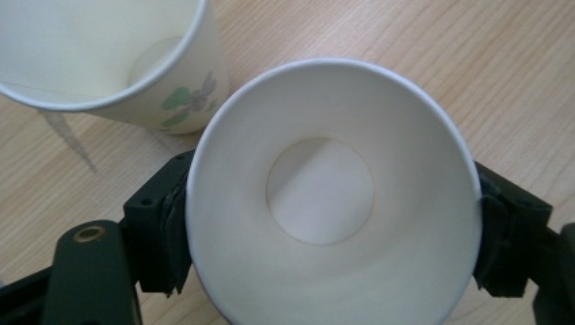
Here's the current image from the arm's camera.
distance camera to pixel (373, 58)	0.159 metres
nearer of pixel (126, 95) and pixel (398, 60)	Pixel (126, 95)
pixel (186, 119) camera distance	0.123 metres
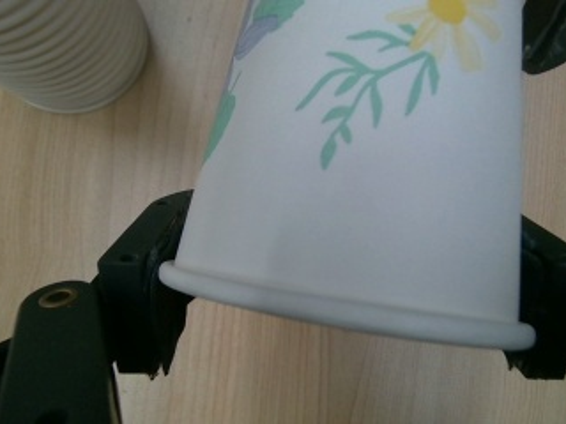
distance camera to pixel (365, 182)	0.058 metres
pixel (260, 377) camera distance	0.175 metres
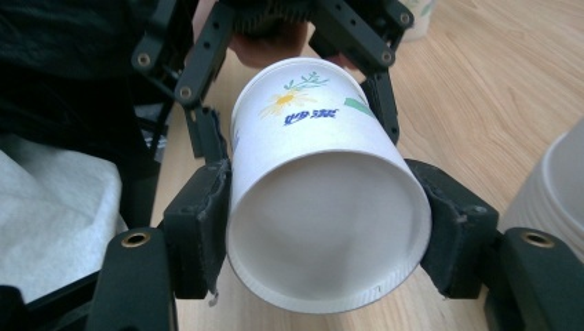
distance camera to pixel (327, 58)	0.178 metres
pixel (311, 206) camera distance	0.074 metres
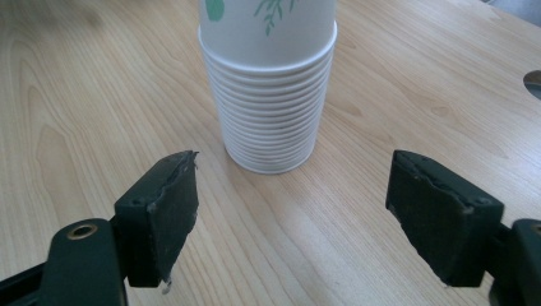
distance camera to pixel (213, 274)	0.165 metres
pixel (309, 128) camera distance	0.178 metres
